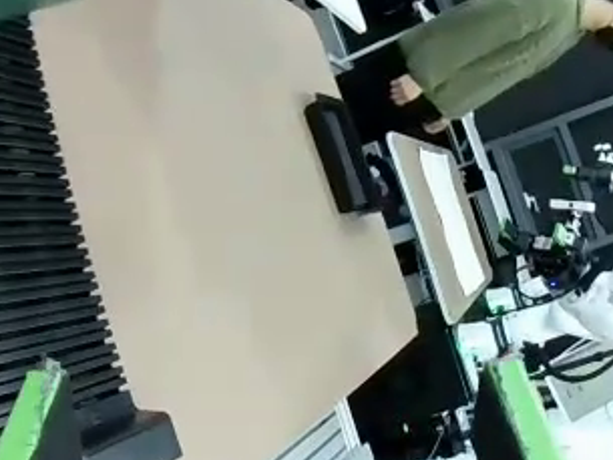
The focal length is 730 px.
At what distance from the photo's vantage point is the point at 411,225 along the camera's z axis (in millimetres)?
2072

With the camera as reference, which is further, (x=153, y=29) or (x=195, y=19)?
(x=195, y=19)

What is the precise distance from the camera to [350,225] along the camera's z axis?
41.82 inches

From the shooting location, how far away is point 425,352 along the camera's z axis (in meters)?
2.063

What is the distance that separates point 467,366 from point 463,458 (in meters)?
1.069

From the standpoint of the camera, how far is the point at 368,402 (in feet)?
7.004

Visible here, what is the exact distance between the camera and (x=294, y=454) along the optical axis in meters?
0.977

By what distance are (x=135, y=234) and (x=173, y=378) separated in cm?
11.5

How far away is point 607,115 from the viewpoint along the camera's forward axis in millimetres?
4589

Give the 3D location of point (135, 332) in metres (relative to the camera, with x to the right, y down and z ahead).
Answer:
(-0.123, 0.075, 0.513)

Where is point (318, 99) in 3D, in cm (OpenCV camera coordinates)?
(1.8, -19.2, 106.4)

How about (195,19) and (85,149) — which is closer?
(85,149)

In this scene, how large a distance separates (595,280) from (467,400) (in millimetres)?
956

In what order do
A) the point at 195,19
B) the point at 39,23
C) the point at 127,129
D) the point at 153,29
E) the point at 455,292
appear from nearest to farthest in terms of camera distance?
the point at 39,23, the point at 127,129, the point at 153,29, the point at 195,19, the point at 455,292

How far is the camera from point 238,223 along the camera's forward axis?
0.725 m

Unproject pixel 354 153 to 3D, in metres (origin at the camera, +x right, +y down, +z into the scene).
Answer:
(0.076, -0.119, 1.132)

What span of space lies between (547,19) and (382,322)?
158.9 cm

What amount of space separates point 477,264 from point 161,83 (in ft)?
7.344

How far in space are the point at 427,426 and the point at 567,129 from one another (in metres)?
3.062

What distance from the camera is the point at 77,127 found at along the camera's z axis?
52.0 cm

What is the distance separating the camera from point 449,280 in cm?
216.9

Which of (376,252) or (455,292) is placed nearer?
(376,252)

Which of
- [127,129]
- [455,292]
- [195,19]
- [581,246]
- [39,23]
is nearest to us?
[39,23]
